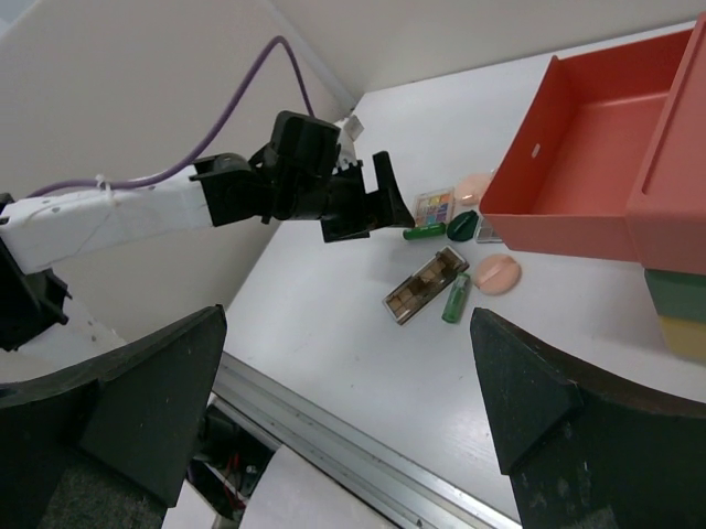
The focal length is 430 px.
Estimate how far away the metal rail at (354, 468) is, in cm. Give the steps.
True size ≈ 6.7 cm
Edges: (345, 486), (373, 437)
Size in pixels = √((373 - 345)² + (486 - 437)²) = 56 px
Distance = focal length × true size / size in pixels = 430 × 6.7 / 56 = 51.4 cm
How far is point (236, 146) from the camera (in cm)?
94.5
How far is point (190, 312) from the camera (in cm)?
91.0
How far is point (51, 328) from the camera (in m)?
0.426
